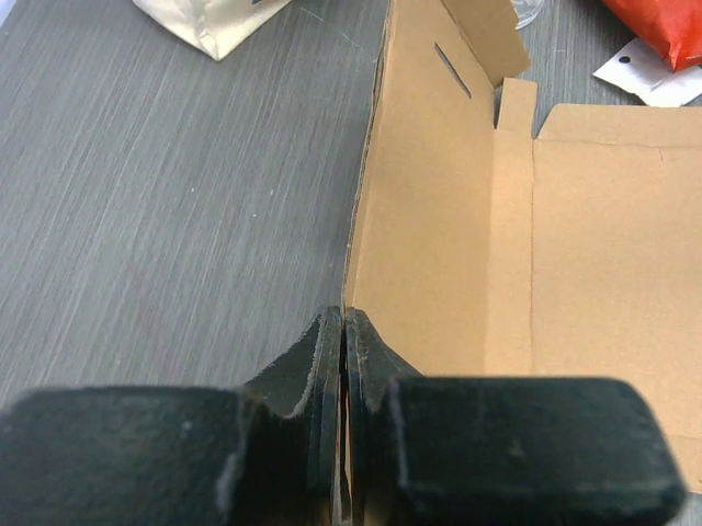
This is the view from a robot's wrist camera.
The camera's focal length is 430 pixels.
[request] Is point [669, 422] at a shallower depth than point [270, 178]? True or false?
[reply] true
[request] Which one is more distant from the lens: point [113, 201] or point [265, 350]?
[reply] point [113, 201]
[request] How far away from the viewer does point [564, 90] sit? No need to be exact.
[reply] 32 cm
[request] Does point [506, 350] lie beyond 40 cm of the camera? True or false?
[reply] false
